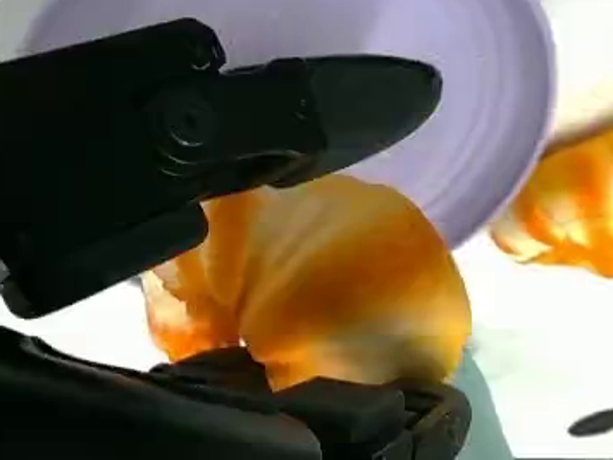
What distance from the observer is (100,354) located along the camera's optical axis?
1.254ft

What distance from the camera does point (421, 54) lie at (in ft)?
0.833

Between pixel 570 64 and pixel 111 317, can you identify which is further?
pixel 111 317

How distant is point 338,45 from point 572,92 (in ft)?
0.347

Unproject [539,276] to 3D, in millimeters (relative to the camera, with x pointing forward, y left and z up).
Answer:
(385, -135, -27)

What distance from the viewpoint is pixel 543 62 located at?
244 millimetres

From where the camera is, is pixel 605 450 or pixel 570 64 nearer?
pixel 570 64

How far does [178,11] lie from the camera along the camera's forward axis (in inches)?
8.86

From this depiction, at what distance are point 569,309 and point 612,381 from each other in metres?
0.140

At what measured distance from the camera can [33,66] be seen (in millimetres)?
77

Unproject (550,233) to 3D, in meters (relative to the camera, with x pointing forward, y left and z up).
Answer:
(0.309, -0.113, -0.002)

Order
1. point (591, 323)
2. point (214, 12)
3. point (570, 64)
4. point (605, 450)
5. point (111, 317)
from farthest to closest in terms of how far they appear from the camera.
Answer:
1. point (605, 450)
2. point (591, 323)
3. point (111, 317)
4. point (570, 64)
5. point (214, 12)

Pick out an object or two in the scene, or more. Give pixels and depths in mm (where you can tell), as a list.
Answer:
- plate (352, 21): 240 mm
- roll (315, 288)

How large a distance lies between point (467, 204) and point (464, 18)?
0.086 m

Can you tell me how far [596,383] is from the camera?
51.3cm

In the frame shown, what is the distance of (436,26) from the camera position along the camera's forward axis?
244 millimetres

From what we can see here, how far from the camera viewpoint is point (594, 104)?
289 millimetres

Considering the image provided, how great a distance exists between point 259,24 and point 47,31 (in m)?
0.068
